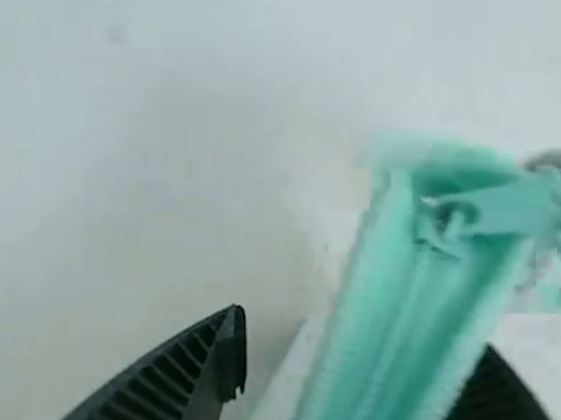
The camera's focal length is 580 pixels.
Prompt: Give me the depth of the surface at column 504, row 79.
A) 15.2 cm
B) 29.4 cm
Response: B

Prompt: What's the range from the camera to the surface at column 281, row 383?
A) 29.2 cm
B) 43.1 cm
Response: A

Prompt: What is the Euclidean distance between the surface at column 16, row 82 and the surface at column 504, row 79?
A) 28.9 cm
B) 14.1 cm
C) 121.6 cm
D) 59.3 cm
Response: A

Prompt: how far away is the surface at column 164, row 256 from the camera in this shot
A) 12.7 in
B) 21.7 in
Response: A

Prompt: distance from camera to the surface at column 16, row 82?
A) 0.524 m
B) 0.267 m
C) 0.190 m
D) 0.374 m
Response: D

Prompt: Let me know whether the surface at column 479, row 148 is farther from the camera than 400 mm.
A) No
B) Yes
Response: A

